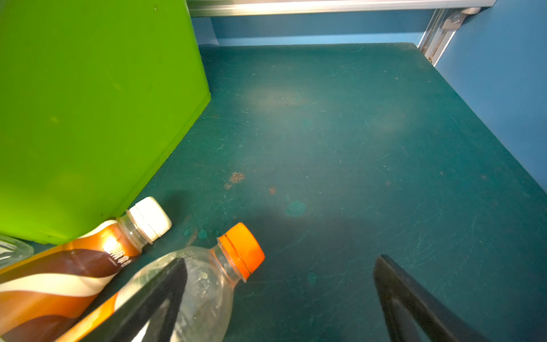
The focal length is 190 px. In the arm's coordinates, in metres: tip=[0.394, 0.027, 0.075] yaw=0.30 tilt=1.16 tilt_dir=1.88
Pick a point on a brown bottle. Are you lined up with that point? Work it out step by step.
Brown bottle: pixel (74, 266)
Where the gripper would land if lowered straight down: (275, 289)
Error right in the picture: about -0.129 m
Error up in the picture: about 0.007 m
Picture right, in the arm's axes = (cos(yaw), sin(yaw)) = (cos(0.30), sin(0.30)) = (0.955, 0.296)
Picture up, in the arm's axes = (-sin(yaw), cos(yaw)) = (-0.296, 0.955)
Move = error right * picture right + error up * picture up = -0.129 * (0.955, 0.296) + 0.007 * (-0.296, 0.955) = (-0.125, -0.031) m
Goal = tip + move = (0.394, 0.027) + (-0.125, -0.031) = (0.269, -0.004) m
Distance to move = sqrt((-0.125)^2 + (-0.031)^2) = 0.129 m
Lined up (within 0.02 m)? 0.129 >= 0.02, so no
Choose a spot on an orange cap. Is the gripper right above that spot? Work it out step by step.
Orange cap: pixel (242, 249)
Where the gripper would land if lowered straight down: (275, 289)
Error right in the picture: about -0.020 m
Error up in the picture: about 0.013 m
Picture right, in the arm's axes = (cos(yaw), sin(yaw)) = (cos(0.30), sin(0.30)) = (0.955, 0.296)
Picture up, in the arm's axes = (-sin(yaw), cos(yaw)) = (-0.296, 0.955)
Move = error right * picture right + error up * picture up = -0.020 * (0.955, 0.296) + 0.013 * (-0.296, 0.955) = (-0.023, 0.006) m
Goal = tip + move = (0.394, 0.027) + (-0.023, 0.006) = (0.371, 0.033) m
Distance to move = sqrt((-0.023)^2 + 0.006^2) = 0.024 m
Lined up (within 0.02 m)? 0.024 >= 0.02, so no
